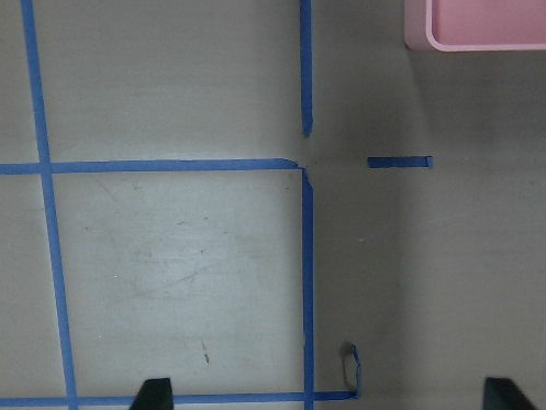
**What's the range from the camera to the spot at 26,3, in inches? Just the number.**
17.6

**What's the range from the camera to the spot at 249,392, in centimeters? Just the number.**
52.1

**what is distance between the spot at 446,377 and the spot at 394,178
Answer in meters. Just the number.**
0.215

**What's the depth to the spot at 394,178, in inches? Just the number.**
18.6

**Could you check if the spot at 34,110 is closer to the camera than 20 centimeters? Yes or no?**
no

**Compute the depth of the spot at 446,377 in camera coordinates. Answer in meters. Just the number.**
0.514

